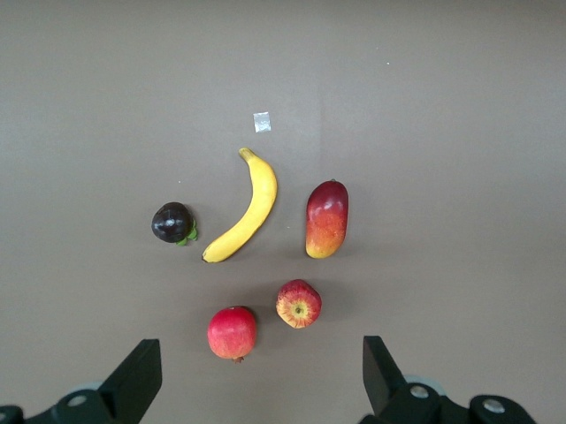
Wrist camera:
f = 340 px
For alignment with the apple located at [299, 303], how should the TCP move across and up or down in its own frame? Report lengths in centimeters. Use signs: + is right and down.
(3, 10)
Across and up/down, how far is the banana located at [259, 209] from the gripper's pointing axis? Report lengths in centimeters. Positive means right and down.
(-3, -4)
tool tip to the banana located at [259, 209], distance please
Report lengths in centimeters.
37
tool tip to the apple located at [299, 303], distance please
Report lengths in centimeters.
36
